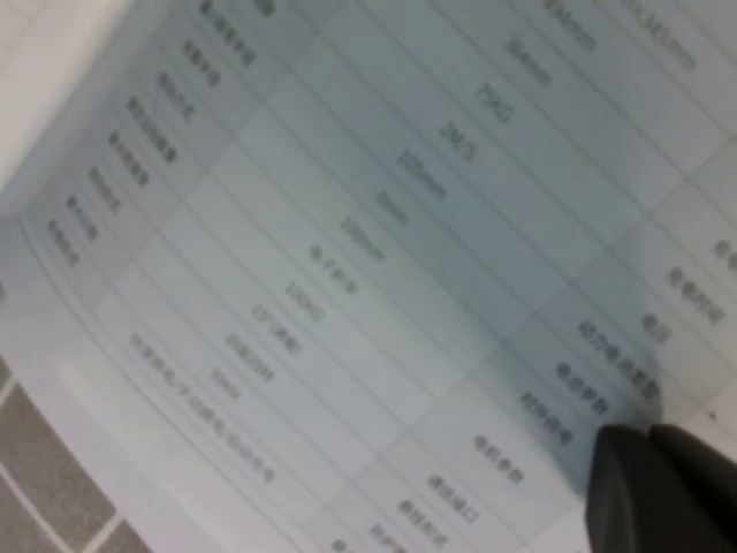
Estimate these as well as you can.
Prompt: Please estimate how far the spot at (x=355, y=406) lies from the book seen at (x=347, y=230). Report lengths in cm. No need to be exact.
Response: 4 centimetres or so.

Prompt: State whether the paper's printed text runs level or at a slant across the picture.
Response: At a slant.

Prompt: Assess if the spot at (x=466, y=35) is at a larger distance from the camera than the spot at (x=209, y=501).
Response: no

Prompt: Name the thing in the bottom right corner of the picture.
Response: A black gripper tip.

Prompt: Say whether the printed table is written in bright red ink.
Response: No, it isn't.

